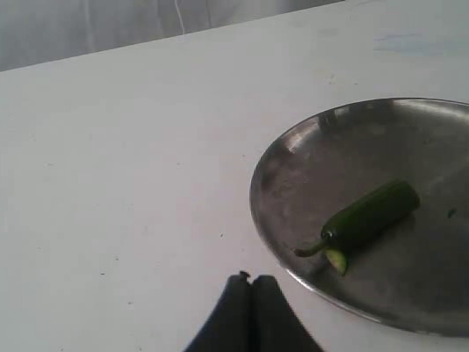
### Is the plate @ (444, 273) to your left, gripper-wise? Return JSON.
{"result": false}

### Should the TCP slide left or right to align with the green vegetable @ (358, 223)? Return JSON.
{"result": "right"}

### How much more must the gripper move forward for its fingers to be level with the plate? I need it in centimeters. Roughly is fine. Return JSON.
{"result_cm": 15}

